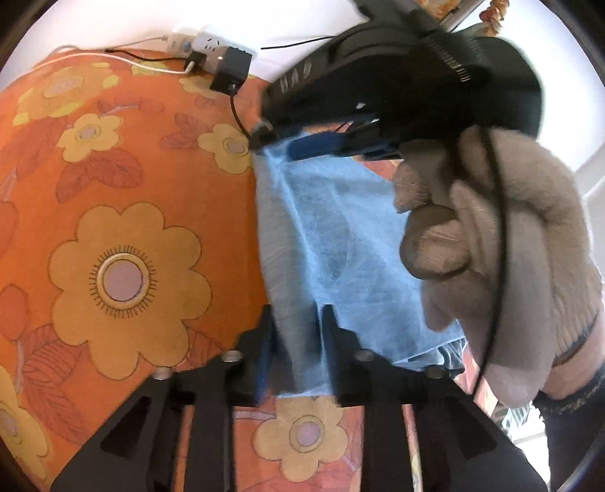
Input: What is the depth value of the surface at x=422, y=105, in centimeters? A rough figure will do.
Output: Approximately 7 cm
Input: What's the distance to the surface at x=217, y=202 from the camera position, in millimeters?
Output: Approximately 172 mm
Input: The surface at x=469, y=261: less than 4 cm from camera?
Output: No
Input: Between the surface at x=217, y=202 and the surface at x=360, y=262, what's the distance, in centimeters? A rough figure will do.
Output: Approximately 12 cm
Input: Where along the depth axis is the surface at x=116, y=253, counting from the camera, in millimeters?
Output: Approximately 111 mm
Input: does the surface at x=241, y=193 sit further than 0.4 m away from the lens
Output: No
